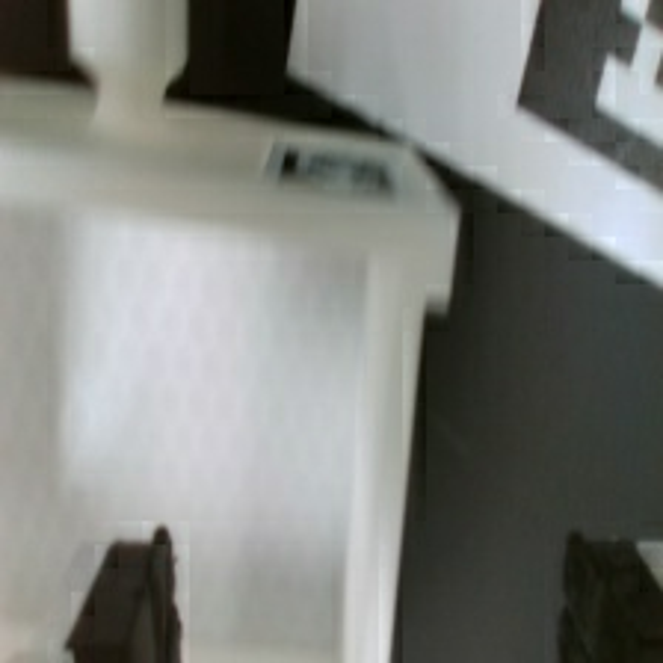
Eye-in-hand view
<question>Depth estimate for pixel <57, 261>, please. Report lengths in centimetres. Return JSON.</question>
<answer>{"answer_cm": 10.8}</answer>
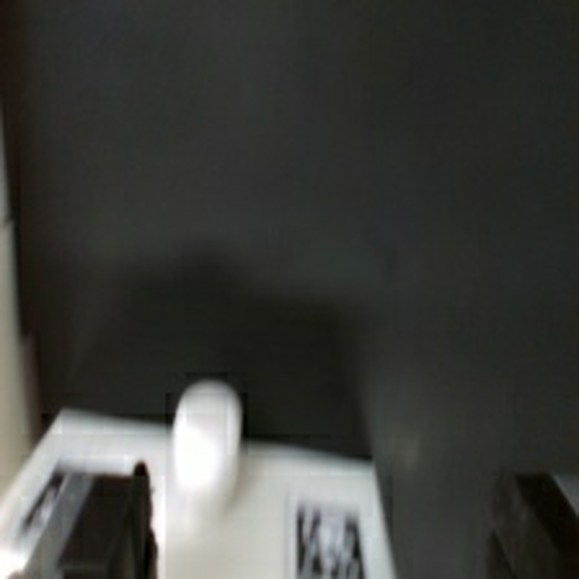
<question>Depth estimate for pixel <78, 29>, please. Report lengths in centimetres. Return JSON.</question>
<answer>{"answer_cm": 12.3}</answer>
